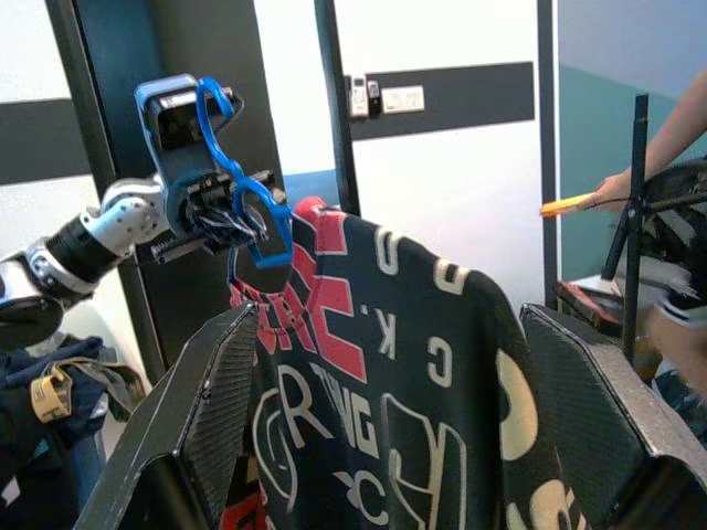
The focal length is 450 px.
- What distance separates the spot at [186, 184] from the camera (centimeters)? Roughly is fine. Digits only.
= 35
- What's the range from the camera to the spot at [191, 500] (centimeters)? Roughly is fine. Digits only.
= 7
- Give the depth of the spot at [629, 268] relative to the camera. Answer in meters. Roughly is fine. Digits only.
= 0.87
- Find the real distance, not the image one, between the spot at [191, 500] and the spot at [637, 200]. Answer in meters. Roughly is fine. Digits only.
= 0.99
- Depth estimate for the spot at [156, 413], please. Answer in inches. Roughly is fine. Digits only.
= 3
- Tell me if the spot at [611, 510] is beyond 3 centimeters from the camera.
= yes
